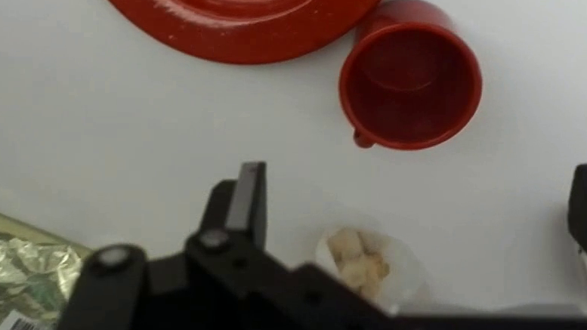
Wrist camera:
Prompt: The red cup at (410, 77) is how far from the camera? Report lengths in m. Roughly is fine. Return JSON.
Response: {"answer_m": 0.44}

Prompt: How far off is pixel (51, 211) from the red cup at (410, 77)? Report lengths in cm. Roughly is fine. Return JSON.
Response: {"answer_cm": 38}

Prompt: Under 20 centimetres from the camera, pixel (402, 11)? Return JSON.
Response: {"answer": false}

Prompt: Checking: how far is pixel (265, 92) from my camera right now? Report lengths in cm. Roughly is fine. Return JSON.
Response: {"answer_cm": 47}

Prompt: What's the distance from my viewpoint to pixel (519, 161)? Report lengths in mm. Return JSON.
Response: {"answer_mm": 465}

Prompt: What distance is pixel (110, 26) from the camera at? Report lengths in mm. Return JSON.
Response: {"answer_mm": 456}

